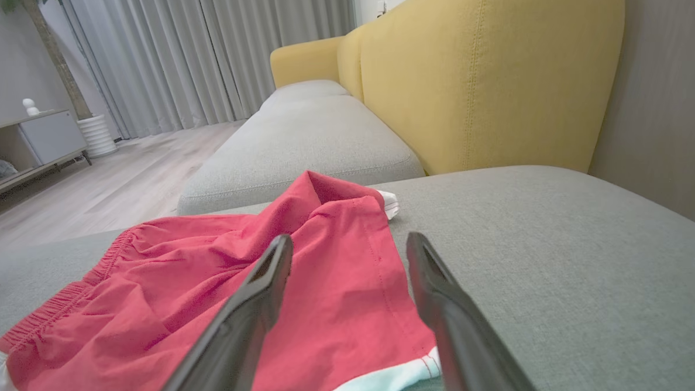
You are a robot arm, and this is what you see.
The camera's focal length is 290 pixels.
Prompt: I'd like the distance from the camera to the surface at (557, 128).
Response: 21 in

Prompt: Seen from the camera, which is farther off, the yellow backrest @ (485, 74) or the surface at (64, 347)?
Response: The yellow backrest @ (485, 74)

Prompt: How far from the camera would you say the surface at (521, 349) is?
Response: 7 in

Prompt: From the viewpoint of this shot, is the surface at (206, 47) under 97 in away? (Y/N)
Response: N

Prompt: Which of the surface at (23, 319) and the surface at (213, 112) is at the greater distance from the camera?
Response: The surface at (213, 112)

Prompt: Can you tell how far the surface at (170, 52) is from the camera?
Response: 124 in

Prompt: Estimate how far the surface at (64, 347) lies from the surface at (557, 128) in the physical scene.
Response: 28 in

